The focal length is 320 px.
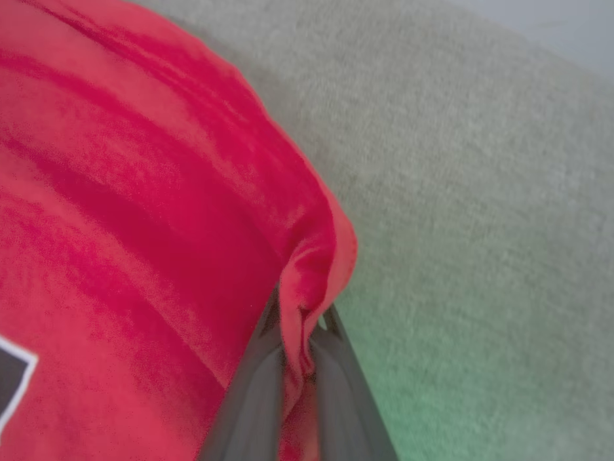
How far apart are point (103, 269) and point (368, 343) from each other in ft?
0.281

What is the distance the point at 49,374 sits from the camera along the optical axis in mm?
92

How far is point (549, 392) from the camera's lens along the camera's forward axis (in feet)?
0.342

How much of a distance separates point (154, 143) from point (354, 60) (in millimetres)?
78

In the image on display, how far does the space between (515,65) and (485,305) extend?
0.096 metres

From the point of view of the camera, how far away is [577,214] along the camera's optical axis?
115 mm

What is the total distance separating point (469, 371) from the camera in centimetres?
10.3

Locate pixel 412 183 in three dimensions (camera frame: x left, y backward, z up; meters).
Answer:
(-0.035, -0.111, 0.016)

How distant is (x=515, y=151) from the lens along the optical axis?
118mm

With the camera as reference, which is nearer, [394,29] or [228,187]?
[228,187]

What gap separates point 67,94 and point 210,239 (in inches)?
2.83

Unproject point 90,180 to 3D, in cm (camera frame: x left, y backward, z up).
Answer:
(7.1, -10.4, 1.6)

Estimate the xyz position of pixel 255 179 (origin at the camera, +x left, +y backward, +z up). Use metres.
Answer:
(0.017, -0.106, 0.017)

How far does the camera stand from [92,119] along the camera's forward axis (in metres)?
0.108

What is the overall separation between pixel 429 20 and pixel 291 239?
107mm

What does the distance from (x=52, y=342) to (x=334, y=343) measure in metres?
0.086

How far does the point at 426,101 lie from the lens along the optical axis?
120 millimetres

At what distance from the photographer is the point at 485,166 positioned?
115 mm

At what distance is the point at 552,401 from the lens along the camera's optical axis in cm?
10.4

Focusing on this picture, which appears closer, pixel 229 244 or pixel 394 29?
pixel 229 244

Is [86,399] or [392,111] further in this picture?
[392,111]
